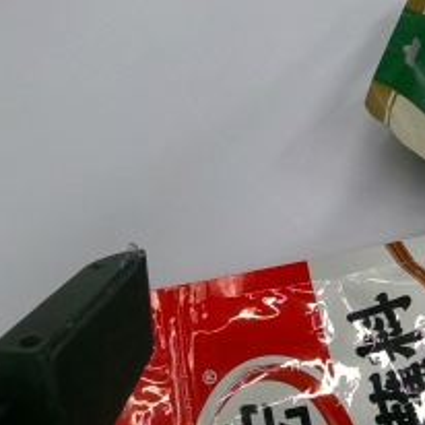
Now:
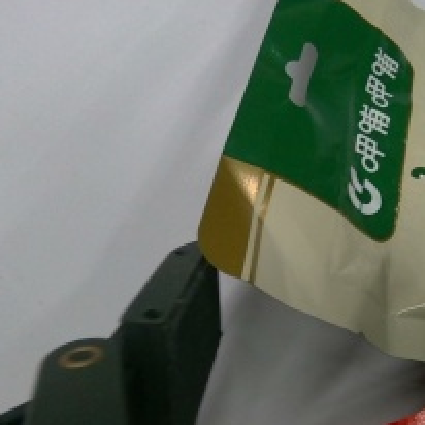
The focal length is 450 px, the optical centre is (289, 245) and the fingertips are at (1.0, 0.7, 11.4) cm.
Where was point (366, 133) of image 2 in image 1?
out of view
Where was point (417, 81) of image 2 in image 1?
out of view
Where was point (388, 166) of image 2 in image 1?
out of view
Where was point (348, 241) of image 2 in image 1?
out of view
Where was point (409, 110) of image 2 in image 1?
out of view
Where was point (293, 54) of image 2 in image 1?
[408, 42]
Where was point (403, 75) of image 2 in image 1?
out of view
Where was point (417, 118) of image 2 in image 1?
out of view
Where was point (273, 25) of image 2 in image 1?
[397, 27]
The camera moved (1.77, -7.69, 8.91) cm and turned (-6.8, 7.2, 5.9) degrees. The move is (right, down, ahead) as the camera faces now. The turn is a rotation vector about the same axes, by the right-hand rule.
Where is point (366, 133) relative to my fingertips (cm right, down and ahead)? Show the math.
In image 1: out of view, so can't triangulate
Estimated depth ≈ 12.5 cm
Right of the camera = (x − centre x) × depth / focal length = (366 − 289) × 12.5 / 450 = 2.1 cm
Down from the camera = (y − centre y) × depth / focal length = (133 − 245) × 12.5 / 450 = -3.1 cm
From the fingertips = (right, down, depth) − fingertips = (2.1, -3.1, 12.5) − (1.0, 0.7, 11.4) = (1.1, -3.8, 1.1) cm
Between the fingers? no
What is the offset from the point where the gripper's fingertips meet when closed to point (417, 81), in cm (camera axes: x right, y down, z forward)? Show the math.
In image 1: out of view, so can't triangulate
Estimated depth ≈ 14.5 cm
Right of the camera = (x − centre x) × depth / focal length = (417 − 289) × 14.5 / 450 = 4.1 cm
Down from the camera = (y − centre y) × depth / focal length = (81 − 245) × 14.5 / 450 = -5.3 cm
From the fingertips = (right, down, depth) − fingertips = (4.1, -5.3, 14.5) − (1.0, 0.7, 11.4) = (3.1, -6.0, 3.1) cm
Between the fingers? no
